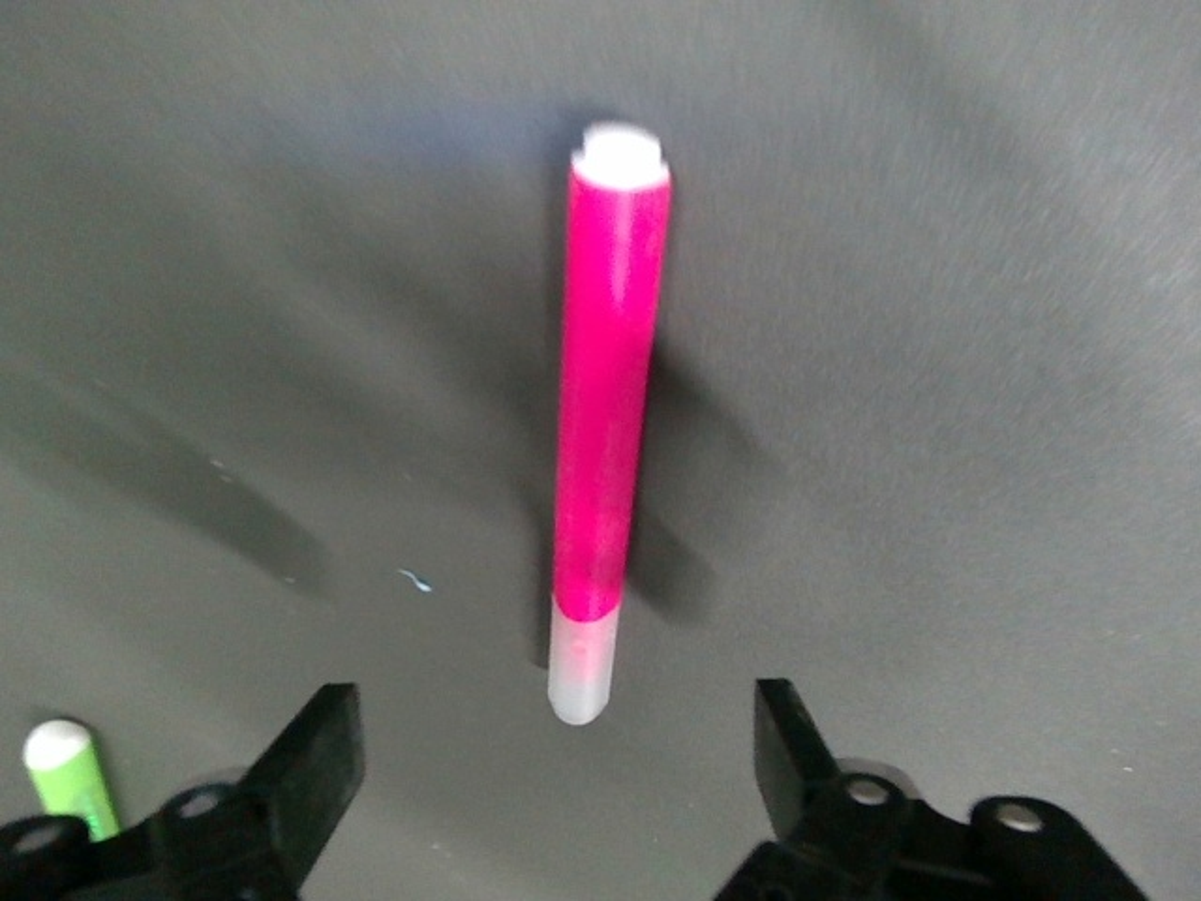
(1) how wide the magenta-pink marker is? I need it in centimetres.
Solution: 1.5 cm
